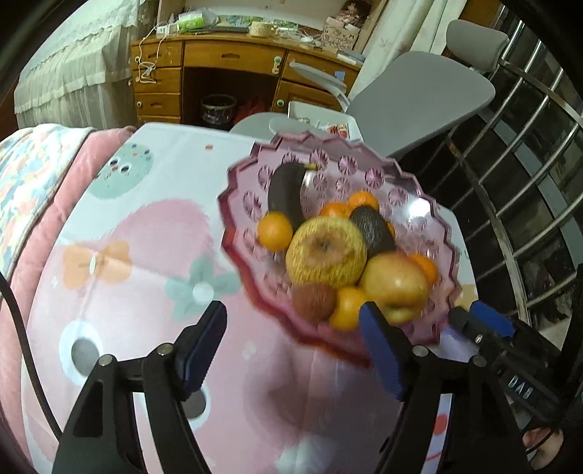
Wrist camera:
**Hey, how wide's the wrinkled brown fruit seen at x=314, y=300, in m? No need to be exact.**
~0.03 meters

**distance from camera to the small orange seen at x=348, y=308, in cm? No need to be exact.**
~16 centimeters

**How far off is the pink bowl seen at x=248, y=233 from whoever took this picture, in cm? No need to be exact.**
~19 centimeters

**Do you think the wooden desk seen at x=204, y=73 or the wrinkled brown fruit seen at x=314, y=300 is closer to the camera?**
The wrinkled brown fruit

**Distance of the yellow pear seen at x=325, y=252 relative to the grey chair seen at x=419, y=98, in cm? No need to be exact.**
~52 centimeters

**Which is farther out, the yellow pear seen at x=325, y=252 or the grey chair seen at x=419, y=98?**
The grey chair

